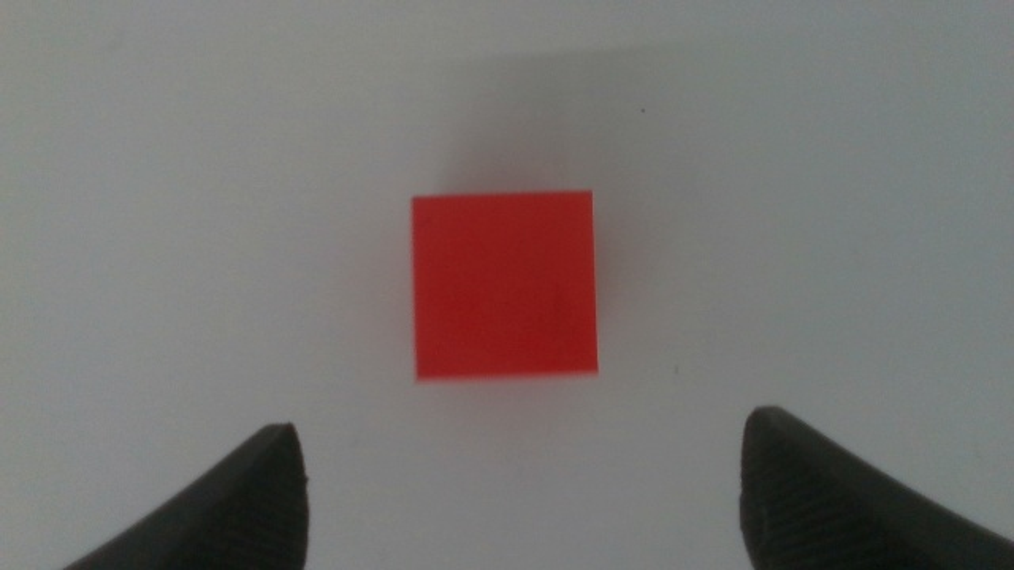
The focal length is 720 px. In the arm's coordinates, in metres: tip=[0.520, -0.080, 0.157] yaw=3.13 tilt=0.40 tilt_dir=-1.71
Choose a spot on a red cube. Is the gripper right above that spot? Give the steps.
Red cube: pixel (506, 285)
Spot straight below the gripper: (502, 387)
Offset right in the picture ~ 0.000 m
Offset up in the picture ~ 0.033 m
Picture right, in the arm's axes = (cos(yaw), sin(yaw)) = (cos(3.13), sin(3.13)) = (-1.000, 0.012)
Picture up, in the arm's axes = (-sin(yaw), cos(yaw)) = (-0.012, -1.000)
Move = offset right * picture right + offset up * picture up = 0.000 * (-1.000, 0.012) + 0.033 * (-0.012, -1.000) = (0.000, -0.033) m
Target = tip + move = (0.520, -0.080) + (0.000, -0.033) = (0.520, -0.113) m
Length of the move = sqrt(0.000**2 + (-0.033)**2) = 0.033 m
Lined up (within 0.02 m)? 0.033 >= 0.02, so no
